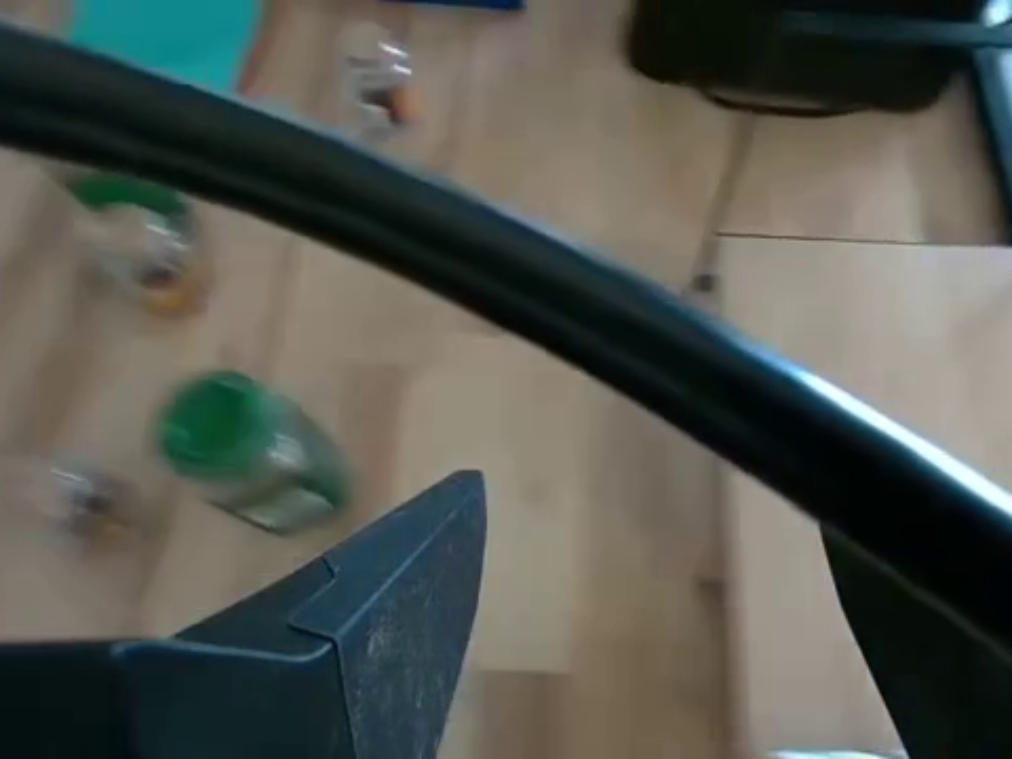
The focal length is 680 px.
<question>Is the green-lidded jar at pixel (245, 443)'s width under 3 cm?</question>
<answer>no</answer>
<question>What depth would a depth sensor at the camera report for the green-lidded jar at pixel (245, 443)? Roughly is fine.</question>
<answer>26 cm</answer>
